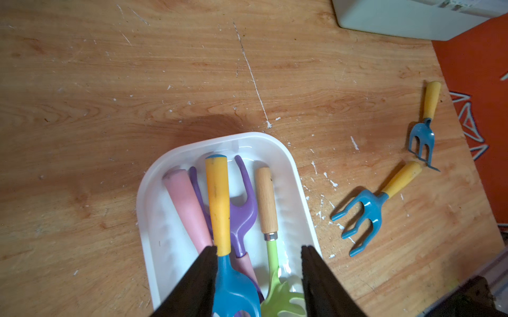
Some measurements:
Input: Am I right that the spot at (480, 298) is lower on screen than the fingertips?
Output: yes
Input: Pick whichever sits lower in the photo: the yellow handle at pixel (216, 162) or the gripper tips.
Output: the gripper tips
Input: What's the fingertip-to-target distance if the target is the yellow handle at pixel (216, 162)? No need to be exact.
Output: around 12cm
